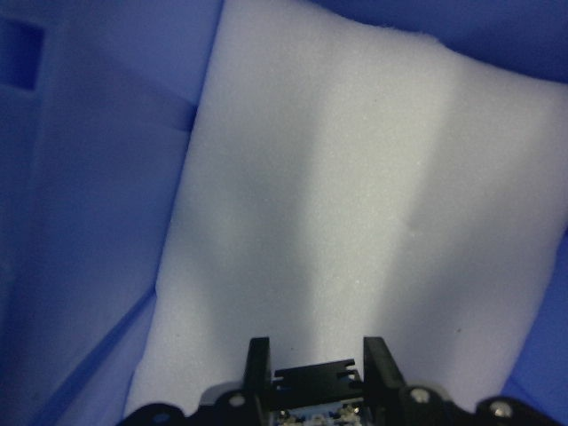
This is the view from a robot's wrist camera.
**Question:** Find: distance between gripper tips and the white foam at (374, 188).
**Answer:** 7.7 cm

